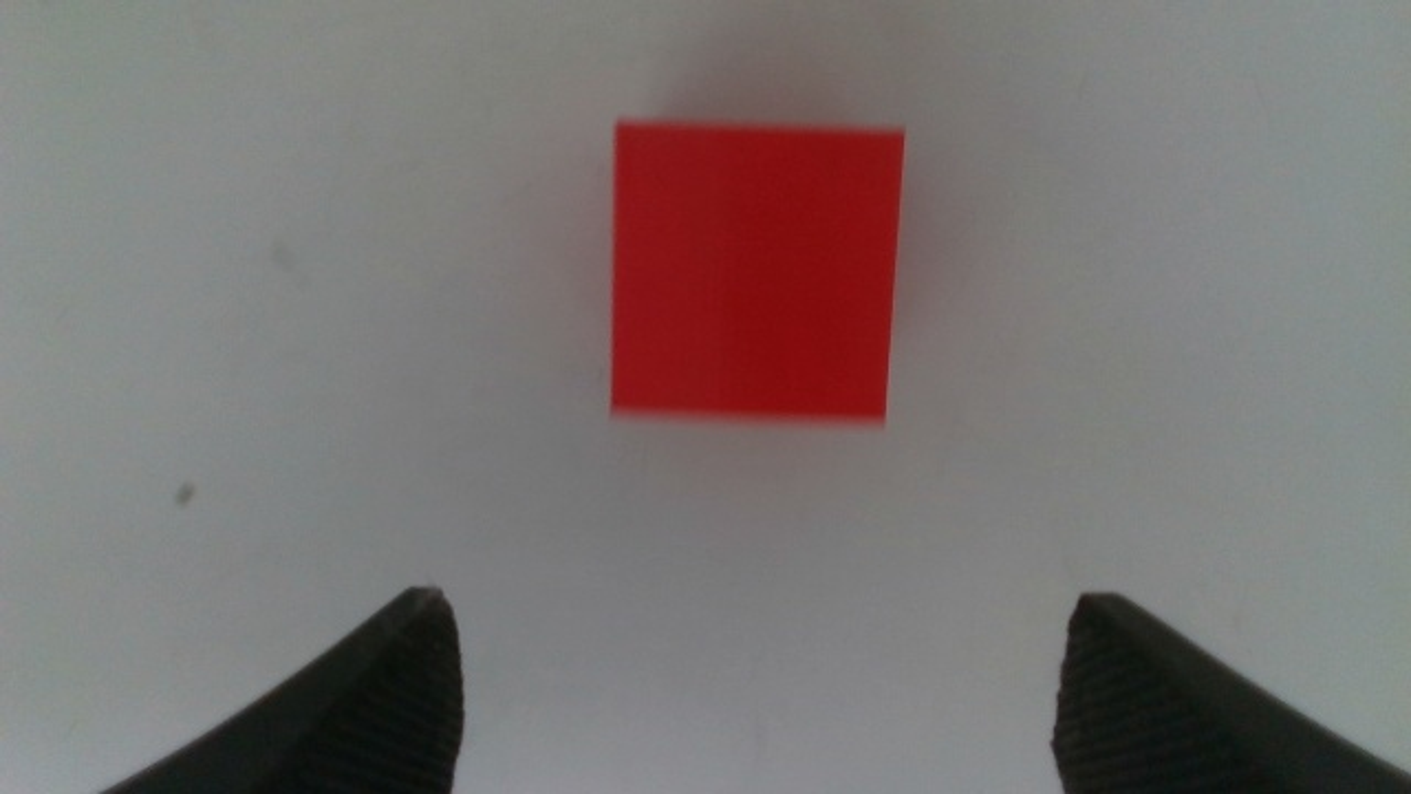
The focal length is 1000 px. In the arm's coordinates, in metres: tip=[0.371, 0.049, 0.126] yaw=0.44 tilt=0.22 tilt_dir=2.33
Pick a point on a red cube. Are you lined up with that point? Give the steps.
Red cube: at (759, 270)
Where the gripper would land: (769, 457)
Error right in the image ≈ -0.002 m
Error up in the image ≈ 0.044 m
Image right, in the arm's axes = (cos(yaw), sin(yaw)) = (cos(0.44), sin(0.44)) = (0.905, 0.426)
Image up, in the arm's axes = (-sin(yaw), cos(yaw)) = (-0.426, 0.905)
Move = error right * image right + error up * image up = -0.002 * (0.905, 0.426) + 0.044 * (-0.426, 0.905) = (-0.021, 0.039) m
Goal = tip + move = (0.371, 0.049) + (-0.021, 0.039) = (0.350, 0.088) m
Distance to move = sqrt((-0.021)^2 + 0.039^2) = 0.044 m
Lined up (within 0.02 m)? 0.044 >= 0.02, so no
